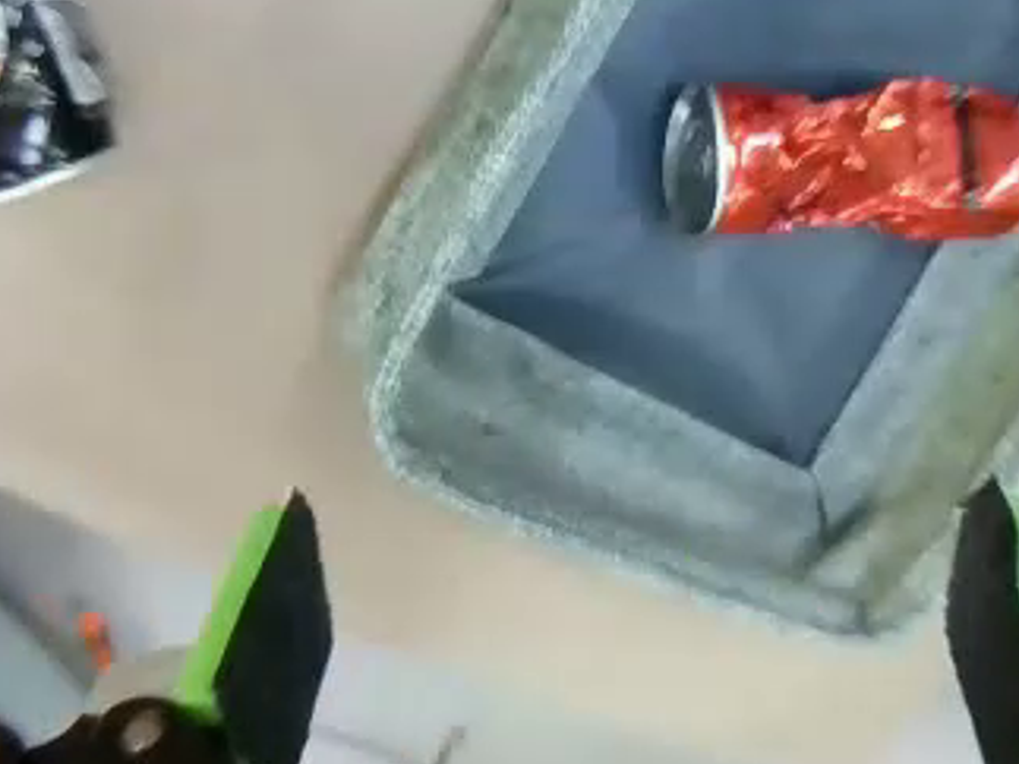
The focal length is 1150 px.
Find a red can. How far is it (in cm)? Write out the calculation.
Pixel: (853, 156)
Edges: (853, 96), (853, 225)
Size in pixels = 225 - 96 = 129 px
Real size ~ 4.4 cm
Depth = focal length * real size / size in pixels = 1150 * 4.4 / 129 = 39.2 cm
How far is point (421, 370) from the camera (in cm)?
38.3
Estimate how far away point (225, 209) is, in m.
0.370
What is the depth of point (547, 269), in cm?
39.6
